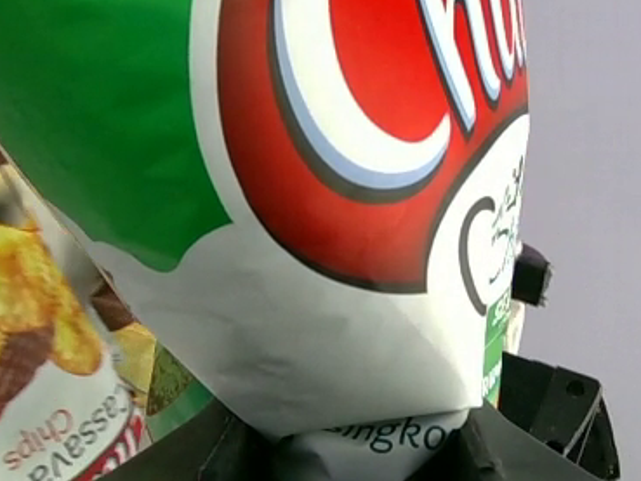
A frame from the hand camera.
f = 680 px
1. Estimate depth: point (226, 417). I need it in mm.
109 mm.
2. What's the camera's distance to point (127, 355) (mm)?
493 mm.
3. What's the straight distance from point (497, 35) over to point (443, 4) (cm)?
1.5 cm.
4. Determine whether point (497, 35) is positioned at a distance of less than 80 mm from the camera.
Nope.
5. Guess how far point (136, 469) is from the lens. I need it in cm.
8.8 cm.
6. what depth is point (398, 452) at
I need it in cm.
10.3 cm.
